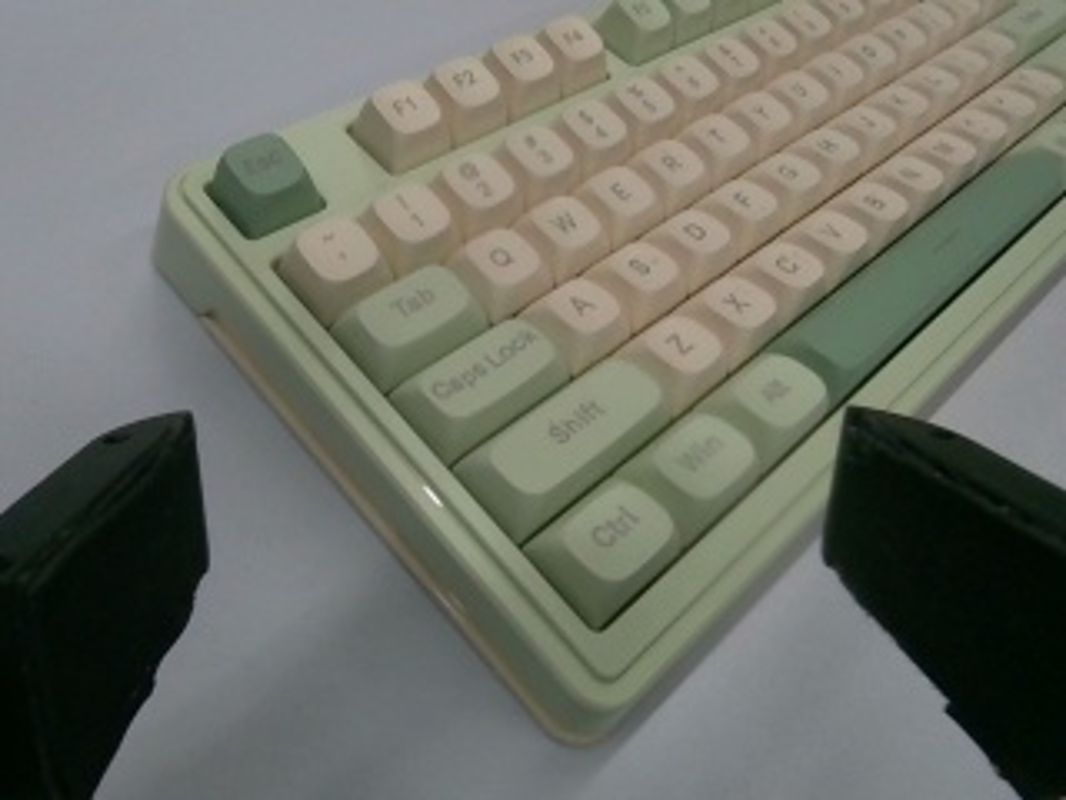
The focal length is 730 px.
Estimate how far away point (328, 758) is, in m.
0.123
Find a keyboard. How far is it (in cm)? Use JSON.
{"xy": [677, 228], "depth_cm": 16.3}
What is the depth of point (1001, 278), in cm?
17.3
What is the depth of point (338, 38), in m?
0.253
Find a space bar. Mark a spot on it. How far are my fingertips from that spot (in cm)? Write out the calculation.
Where the fingertips would meet: at (501, 448), depth ≈ 11.4 cm
Space bar: at (847, 335), depth ≈ 15.1 cm
Ahead = object depth - fingertip depth = 15.1 - 11.4 = 3.7 cm
Right of the fingertips ≈ 7.6 cm
Down from the fingertips ≈ -2.1 cm
Distance = √(ahead² + right² + down²) = √(3.7² + 7.6² + (-2.1)²) = 8.7 cm
